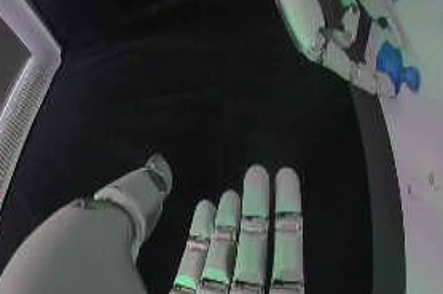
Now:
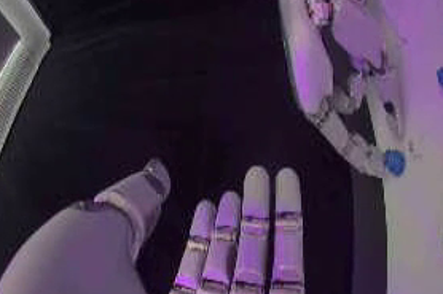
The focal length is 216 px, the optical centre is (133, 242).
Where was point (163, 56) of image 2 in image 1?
[173, 69]
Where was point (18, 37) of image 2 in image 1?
[29, 54]
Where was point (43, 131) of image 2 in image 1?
[57, 147]
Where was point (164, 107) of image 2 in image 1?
[177, 121]
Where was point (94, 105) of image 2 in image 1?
[107, 121]
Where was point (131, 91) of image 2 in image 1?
[143, 105]
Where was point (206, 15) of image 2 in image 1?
[215, 25]
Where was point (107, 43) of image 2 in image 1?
[117, 58]
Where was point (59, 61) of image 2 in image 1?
[71, 76]
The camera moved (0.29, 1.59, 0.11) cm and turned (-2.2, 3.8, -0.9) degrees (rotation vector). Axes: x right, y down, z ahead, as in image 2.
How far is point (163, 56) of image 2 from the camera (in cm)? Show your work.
In image 1: (173, 69)
Lens distortion: too large to triangulate
Depth by eye ≈ 88.2 cm
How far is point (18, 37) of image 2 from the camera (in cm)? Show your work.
In image 1: (29, 54)
Lens distortion: too large to triangulate
Depth by eye ≈ 123.5 cm
